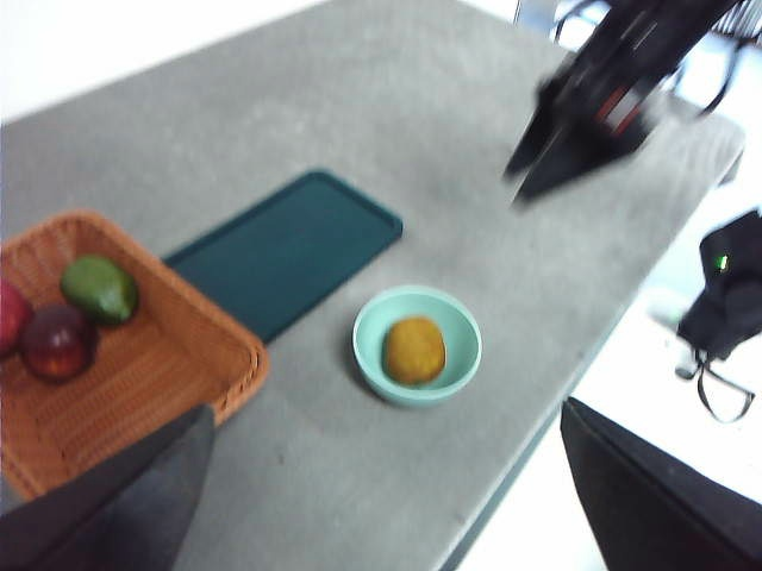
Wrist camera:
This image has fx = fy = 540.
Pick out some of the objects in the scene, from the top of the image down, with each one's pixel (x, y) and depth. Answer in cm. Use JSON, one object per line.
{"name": "dark green tray", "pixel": [272, 263], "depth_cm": 61.3}
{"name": "green avocado", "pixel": [95, 284], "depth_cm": 49.6}
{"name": "dark red fruit", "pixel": [16, 311], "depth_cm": 47.9}
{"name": "mint green bowl", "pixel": [462, 337], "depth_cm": 52.9}
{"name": "dark red fruit", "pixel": [60, 343], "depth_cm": 45.6}
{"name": "orange brown fruit", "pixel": [414, 346], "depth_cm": 50.9}
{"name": "orange basket", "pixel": [179, 351], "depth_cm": 52.1}

